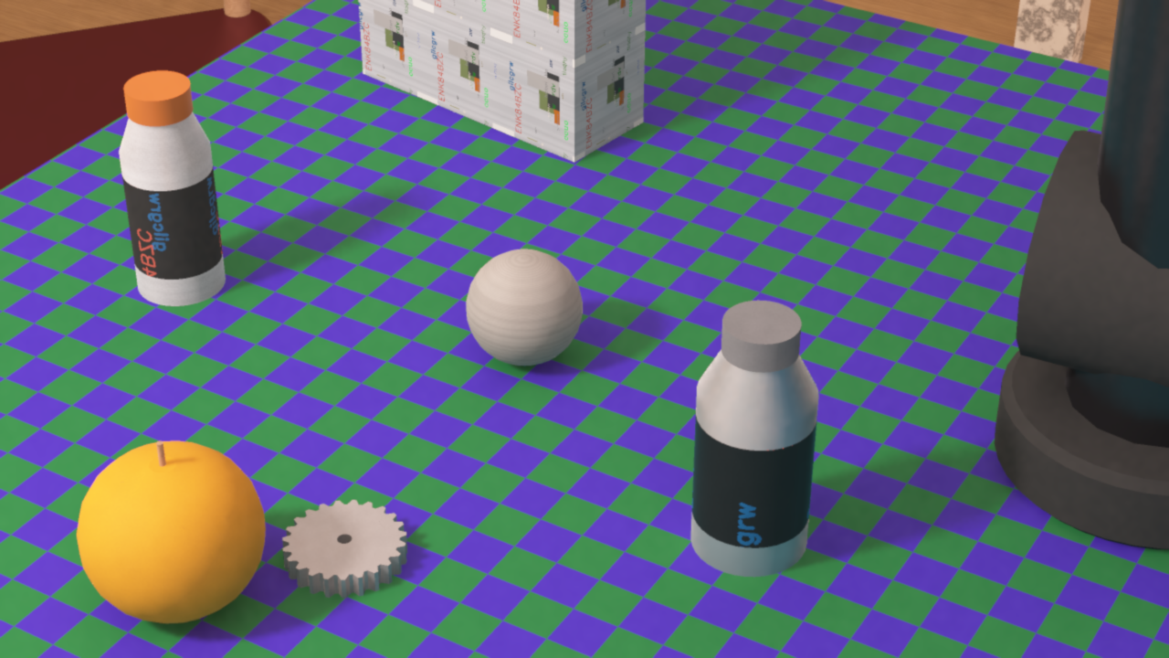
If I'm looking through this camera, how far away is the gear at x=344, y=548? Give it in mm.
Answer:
830 mm
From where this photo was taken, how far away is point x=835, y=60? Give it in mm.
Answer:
1208 mm
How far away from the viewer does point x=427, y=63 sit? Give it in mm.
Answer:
1150 mm
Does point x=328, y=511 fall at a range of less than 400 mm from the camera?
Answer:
no
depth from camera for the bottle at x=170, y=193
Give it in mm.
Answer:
958 mm
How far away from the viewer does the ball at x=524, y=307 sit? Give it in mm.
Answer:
917 mm
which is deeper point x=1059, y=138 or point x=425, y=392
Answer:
point x=1059, y=138
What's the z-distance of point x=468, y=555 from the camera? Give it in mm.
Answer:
841 mm
